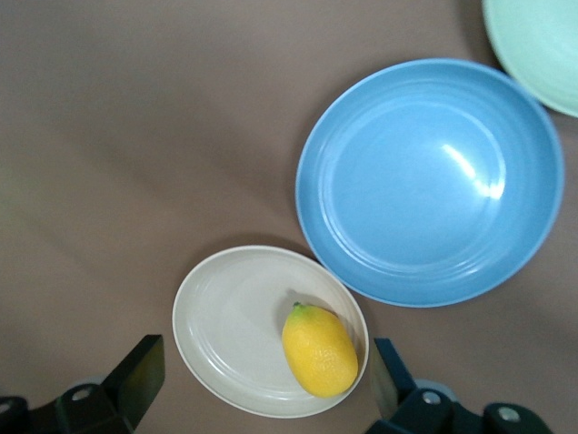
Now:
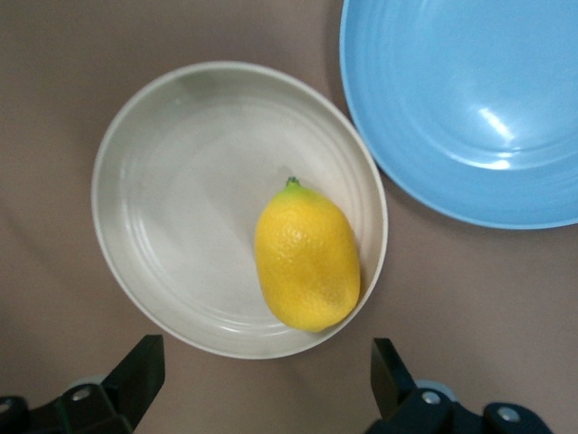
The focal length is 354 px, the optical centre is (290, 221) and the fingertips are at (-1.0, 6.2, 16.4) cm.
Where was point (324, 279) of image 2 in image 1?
[333, 364]
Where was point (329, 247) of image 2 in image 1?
[330, 346]
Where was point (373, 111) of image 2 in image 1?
[331, 252]
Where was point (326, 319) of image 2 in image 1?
[340, 388]
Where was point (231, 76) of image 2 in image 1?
[243, 249]
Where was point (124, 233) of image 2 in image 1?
[197, 351]
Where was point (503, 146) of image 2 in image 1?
[410, 261]
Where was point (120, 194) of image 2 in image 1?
[190, 326]
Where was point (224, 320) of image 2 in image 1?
[279, 392]
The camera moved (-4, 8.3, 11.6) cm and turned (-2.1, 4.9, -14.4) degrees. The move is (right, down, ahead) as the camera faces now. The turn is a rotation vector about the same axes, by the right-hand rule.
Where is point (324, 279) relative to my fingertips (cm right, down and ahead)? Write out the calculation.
In image 1: (333, 364)
Lens distortion: small
With the camera's turn undone = (333, 364) rotated by (2.1, -4.9, 14.4) degrees = (268, 351)
Shift in y = 351 - 279 = 72 px
Pixels from centre = 351 - 221 = 130 px
Depth = (focal length * move down - pixels from centre * move ahead) / shift = (354 * 8.3 - 130 * 11.6) / 72 = (2938.2 - 1508) / 72 = 1430.2 / 72 = 19.9 cm
Right of the camera = (x - centre x) * depth / focal length = (324 - 290) * 19.9 / 354 = 1.9 cm
Down from the camera = (y - centre y) * depth / focal length = (279 - 221) * 19.9 / 354 = 3.3 cm
From the fingertips = (right, down, depth) - fingertips = (1.9, 3.3, 19.9) - (-1.0, 6.2, 16.4) = (2.9, -2.9, 3.5) cm
If I closed now, would that point be between the fingertips? no
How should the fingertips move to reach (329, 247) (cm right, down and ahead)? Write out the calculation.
In image 1: (330, 346)
Lens distortion: small
With the camera's turn undone = (330, 346) rotated by (2.1, -4.9, 14.4) degrees = (269, 334)
Shift in y = 334 - 247 = 87 px
Pixels from centre = 334 - 221 = 113 px
Depth = (focal length * move down - pixels from centre * move ahead) / shift = (354 * 8.3 - 113 * 11.6) / 87 = (2938.2 - 1310.8) / 87 = 1627.4 / 87 = 18.7 cm
Right of the camera = (x - centre x) * depth / focal length = (329 - 290) * 18.7 / 354 = 2.1 cm
Down from the camera = (y - centre y) * depth / focal length = (247 - 221) * 18.7 / 354 = 1.4 cm
From the fingertips = (right, down, depth) - fingertips = (2.1, 1.4, 18.7) - (-1.0, 6.2, 16.4) = (3.1, -4.8, 2.3) cm
If I closed now, would that point be between the fingertips? no
